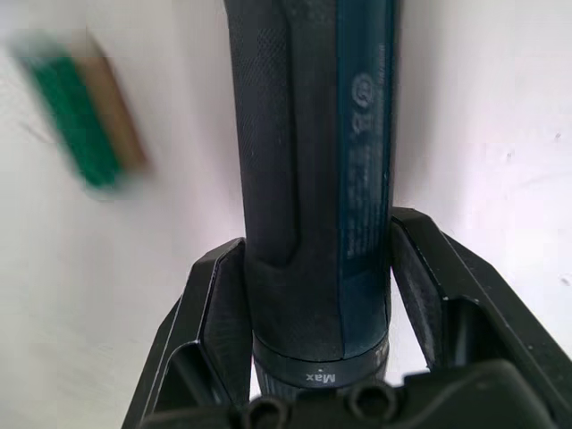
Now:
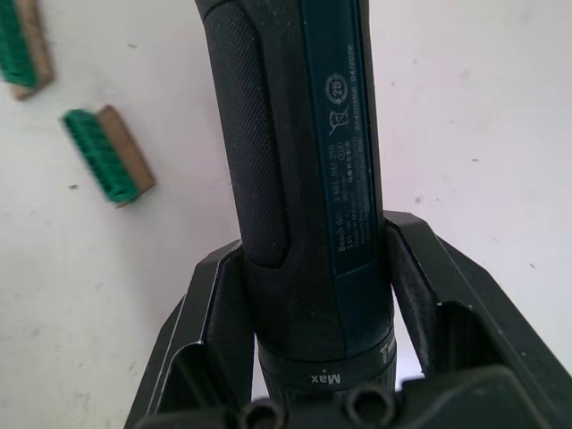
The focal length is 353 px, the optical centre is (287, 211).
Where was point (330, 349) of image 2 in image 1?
moved
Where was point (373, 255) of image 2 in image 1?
on the gripper
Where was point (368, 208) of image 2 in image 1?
on the gripper
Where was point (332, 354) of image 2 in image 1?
moved
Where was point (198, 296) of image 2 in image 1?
on the gripper
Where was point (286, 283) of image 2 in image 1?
on the gripper
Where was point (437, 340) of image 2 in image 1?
on the gripper
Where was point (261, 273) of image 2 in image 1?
on the gripper
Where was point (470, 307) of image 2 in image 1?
on the gripper
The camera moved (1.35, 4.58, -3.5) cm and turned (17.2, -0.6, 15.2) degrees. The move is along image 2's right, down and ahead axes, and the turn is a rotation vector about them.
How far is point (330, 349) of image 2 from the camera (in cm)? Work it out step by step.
In image 1: it moved, so can't triangulate
Depth ≈ 8.0 cm
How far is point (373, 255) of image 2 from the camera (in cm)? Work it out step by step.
In image 1: it moves with the camera, so can't triangulate
Depth ≈ 7.8 cm
